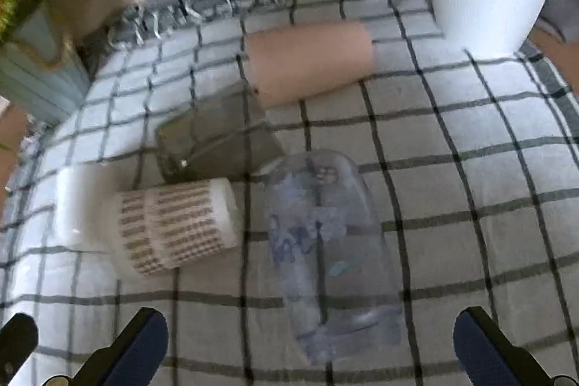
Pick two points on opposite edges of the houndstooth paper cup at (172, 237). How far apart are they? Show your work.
Actual size ≈ 5.7 cm
Edges: (165, 186), (177, 267)
Size in pixels = √((177 - 165)² + (267 - 186)²) = 82 px
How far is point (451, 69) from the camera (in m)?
0.311
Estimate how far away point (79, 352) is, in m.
0.247
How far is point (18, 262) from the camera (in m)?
0.303
